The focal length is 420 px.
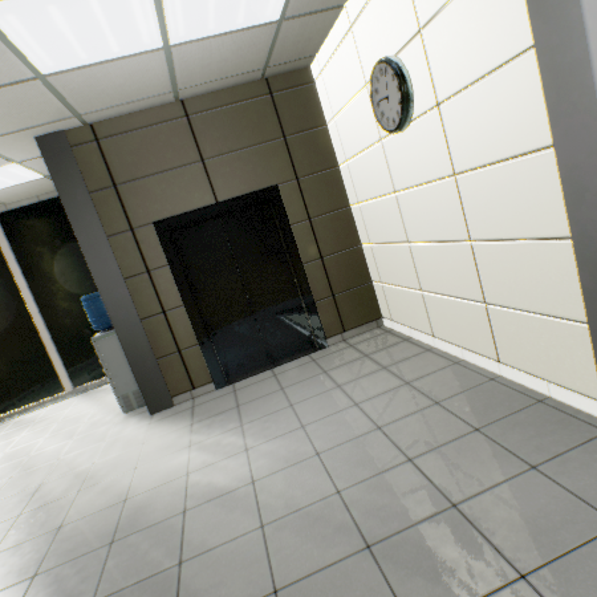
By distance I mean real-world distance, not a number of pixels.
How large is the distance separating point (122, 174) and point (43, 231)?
3430mm

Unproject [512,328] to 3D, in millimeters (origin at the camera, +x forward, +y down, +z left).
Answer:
(3039, 216, -1547)

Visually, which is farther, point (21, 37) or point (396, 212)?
point (396, 212)

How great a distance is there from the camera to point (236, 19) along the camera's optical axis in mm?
3400

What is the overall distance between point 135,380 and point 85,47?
337 cm

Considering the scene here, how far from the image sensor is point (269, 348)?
5.43m

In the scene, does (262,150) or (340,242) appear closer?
(262,150)

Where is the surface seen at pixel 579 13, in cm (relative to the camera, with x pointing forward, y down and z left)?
(182, -123, -121)

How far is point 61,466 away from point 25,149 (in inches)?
136

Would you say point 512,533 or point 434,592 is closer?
point 434,592

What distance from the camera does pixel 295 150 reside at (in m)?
5.09

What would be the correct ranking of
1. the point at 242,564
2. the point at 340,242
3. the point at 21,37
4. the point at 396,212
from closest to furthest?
the point at 242,564 < the point at 21,37 < the point at 396,212 < the point at 340,242

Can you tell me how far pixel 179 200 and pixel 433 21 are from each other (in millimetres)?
3158

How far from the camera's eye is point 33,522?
11.4ft

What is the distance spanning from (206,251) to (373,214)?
202 centimetres

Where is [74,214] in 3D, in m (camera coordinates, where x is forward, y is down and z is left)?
(4.65, -0.91, 2.42)

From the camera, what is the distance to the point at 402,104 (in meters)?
3.25

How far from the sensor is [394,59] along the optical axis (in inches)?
128

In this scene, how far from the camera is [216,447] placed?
3.72m

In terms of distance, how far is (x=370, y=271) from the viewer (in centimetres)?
542

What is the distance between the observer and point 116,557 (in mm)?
2692

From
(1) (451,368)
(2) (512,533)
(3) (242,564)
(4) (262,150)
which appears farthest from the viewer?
(4) (262,150)

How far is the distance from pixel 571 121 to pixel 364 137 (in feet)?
8.13
